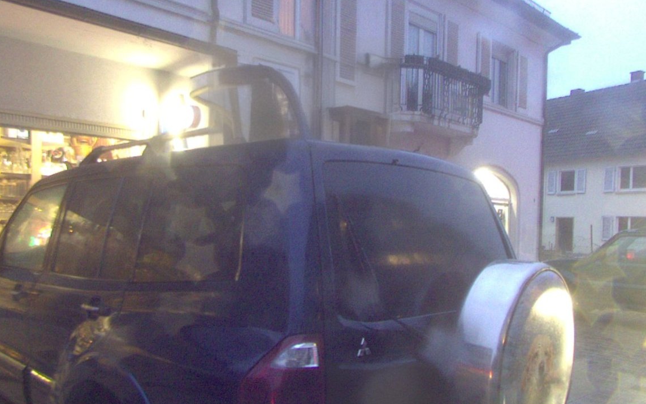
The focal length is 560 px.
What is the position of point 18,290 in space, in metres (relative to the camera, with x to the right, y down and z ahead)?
(-2.01, 0.56, 3.57)

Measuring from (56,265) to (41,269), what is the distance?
0.36 feet

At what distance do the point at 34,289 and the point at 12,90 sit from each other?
4.25 meters

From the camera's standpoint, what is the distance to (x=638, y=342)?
8196mm

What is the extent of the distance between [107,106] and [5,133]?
1.35 meters

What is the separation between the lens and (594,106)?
3409cm

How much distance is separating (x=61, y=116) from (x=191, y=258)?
6122mm

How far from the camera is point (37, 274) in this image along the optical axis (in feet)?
12.1

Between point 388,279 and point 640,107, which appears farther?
point 640,107

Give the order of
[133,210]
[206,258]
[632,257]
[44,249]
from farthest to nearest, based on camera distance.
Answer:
[632,257]
[44,249]
[133,210]
[206,258]

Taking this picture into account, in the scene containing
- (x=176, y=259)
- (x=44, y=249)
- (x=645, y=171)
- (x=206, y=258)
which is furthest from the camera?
(x=645, y=171)

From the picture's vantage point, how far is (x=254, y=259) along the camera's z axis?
184 centimetres

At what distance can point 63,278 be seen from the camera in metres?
3.85

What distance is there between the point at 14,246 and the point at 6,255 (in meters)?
0.08

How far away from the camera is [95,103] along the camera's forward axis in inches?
299

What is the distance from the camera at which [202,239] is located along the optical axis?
2082 mm

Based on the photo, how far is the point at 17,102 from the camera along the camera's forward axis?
686 centimetres

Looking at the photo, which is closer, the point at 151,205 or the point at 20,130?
the point at 151,205

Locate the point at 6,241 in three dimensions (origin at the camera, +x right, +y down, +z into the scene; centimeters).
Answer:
(-211, 25, 363)

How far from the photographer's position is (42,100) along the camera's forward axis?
7.08 meters

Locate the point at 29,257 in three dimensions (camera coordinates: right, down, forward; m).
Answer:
(-1.98, 0.36, 3.67)

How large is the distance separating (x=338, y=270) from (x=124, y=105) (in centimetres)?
611

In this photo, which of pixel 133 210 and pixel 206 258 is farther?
pixel 133 210
